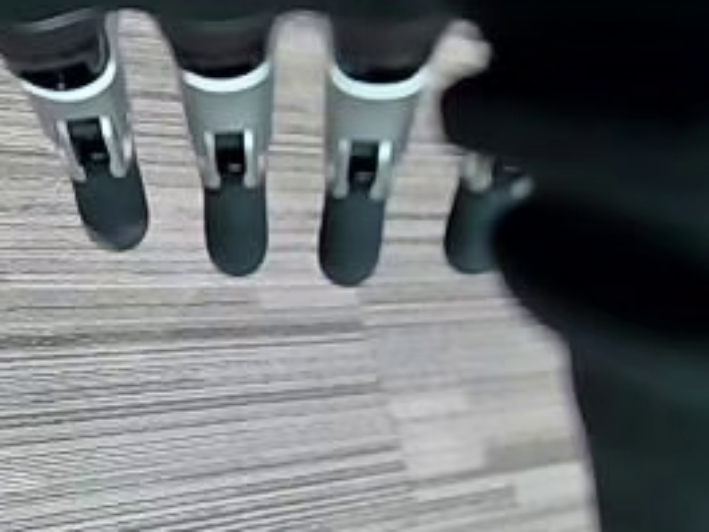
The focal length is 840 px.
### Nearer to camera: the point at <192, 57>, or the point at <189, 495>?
point at <192, 57>

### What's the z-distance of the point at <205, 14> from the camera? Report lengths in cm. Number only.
8.5

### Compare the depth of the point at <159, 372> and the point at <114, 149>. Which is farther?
point at <159, 372>

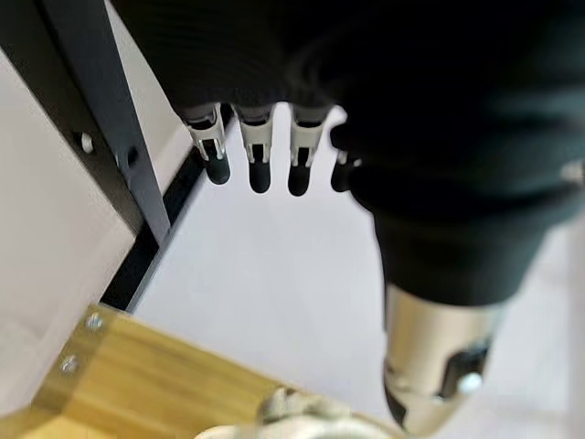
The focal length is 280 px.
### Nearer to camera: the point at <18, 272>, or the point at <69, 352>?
point at <18, 272>

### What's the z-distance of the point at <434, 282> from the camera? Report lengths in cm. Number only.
6.2

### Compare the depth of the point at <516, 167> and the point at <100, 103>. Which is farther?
point at <100, 103>

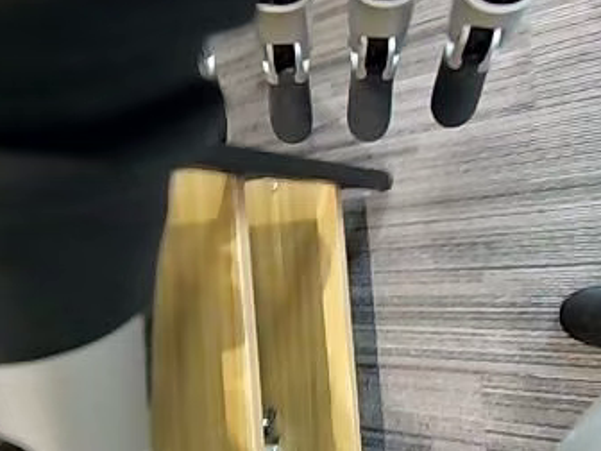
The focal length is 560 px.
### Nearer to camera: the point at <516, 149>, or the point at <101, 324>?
point at <101, 324>

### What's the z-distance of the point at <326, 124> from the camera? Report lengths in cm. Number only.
76.9

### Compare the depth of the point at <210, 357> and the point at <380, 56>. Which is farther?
point at <210, 357>

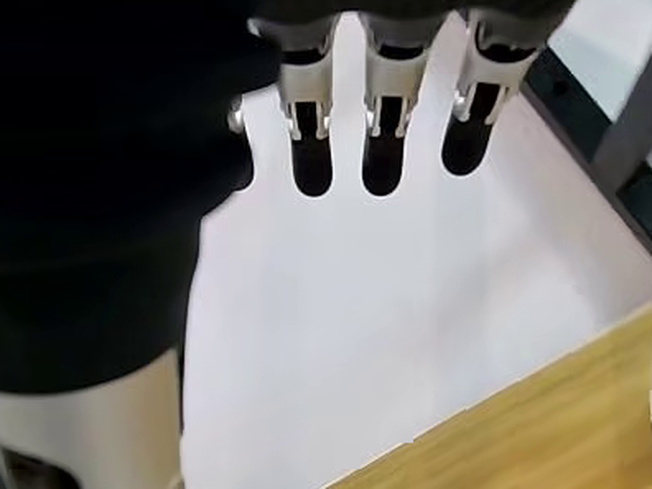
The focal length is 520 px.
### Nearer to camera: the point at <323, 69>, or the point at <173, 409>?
point at <173, 409>

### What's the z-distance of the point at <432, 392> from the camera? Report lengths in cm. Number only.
35.7

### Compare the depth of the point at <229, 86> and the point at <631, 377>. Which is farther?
point at <631, 377>

